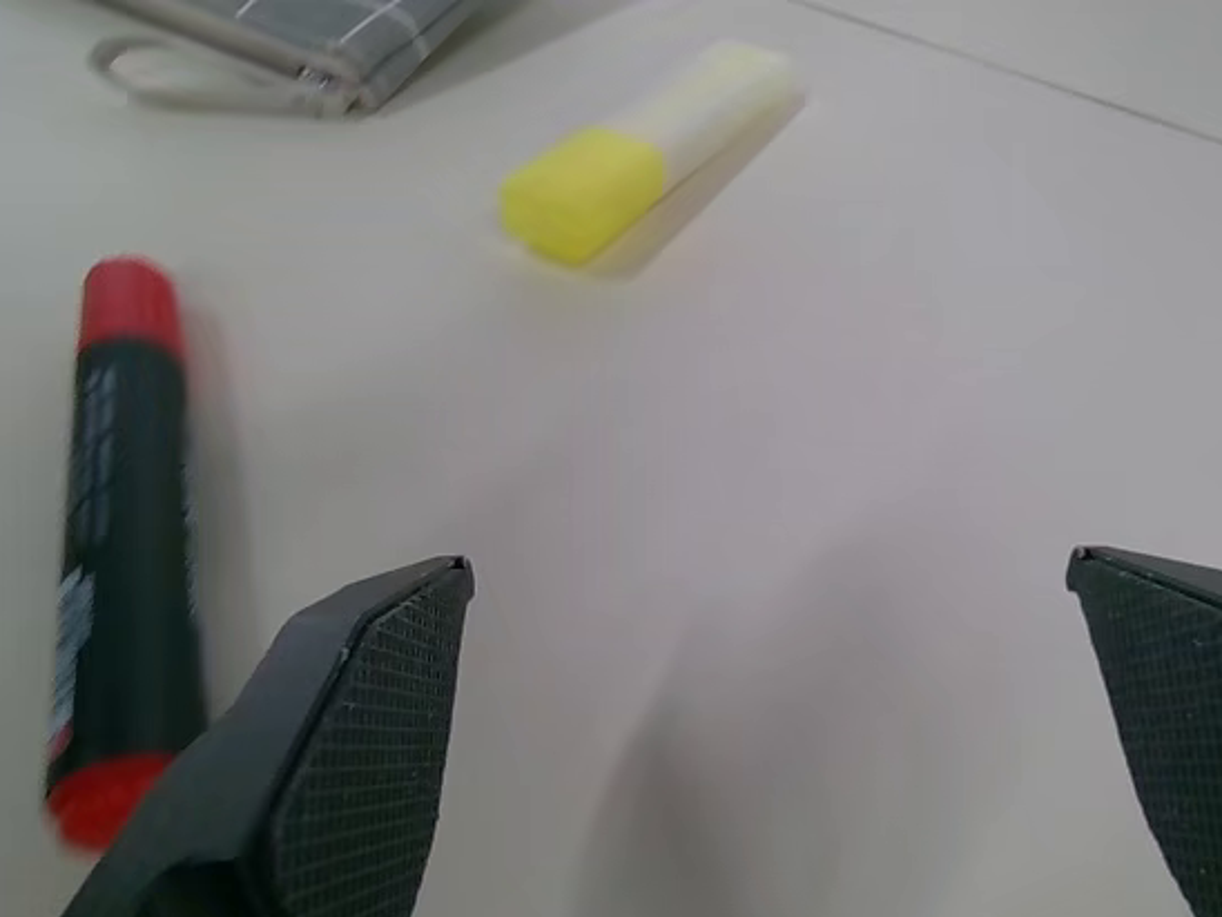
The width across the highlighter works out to 0.022 metres.
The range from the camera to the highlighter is 0.208 metres.
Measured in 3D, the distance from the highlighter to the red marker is 0.142 metres.
